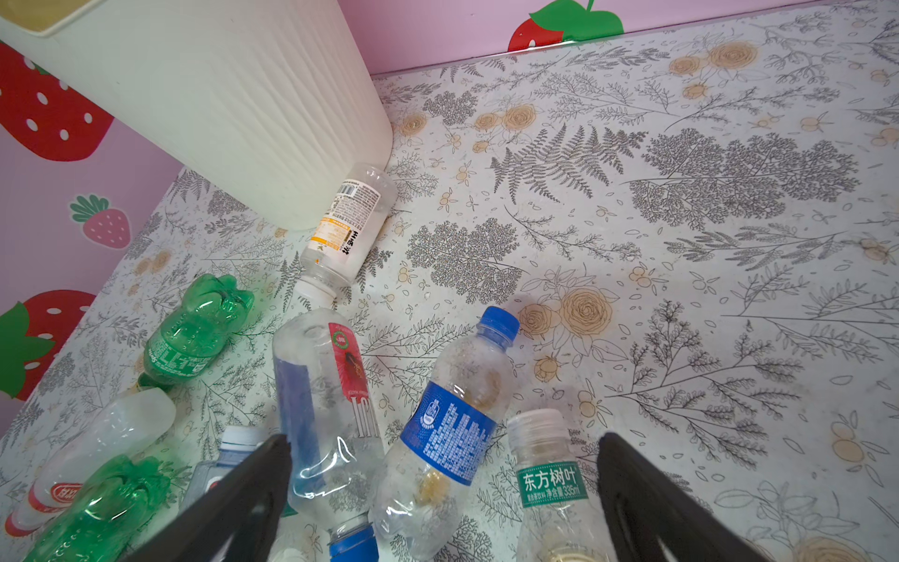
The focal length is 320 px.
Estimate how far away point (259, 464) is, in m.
0.081
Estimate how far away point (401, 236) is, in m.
0.362
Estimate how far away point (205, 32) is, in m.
0.227
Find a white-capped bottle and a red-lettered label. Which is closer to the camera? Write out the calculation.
White-capped bottle: pixel (563, 525), depth ≈ 17.7 cm
Red-lettered label: pixel (348, 356), depth ≈ 26.7 cm
Depths: 17.7 < 26.7
Answer: white-capped bottle
